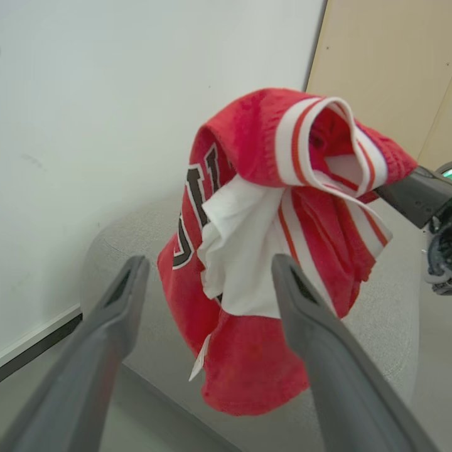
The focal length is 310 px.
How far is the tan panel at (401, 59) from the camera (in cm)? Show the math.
True span ≈ 53.6 cm
Endpoints: (322, 28), (450, 79)
Apparent span = √((450 - 322)² + (79 - 28)²) = 138 px
Distance = focal length × true span / apparent span = 310 × 53.6 / 138 = 120.4 cm
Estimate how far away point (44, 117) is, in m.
0.514
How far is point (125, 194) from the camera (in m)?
0.745
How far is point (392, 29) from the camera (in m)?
1.153
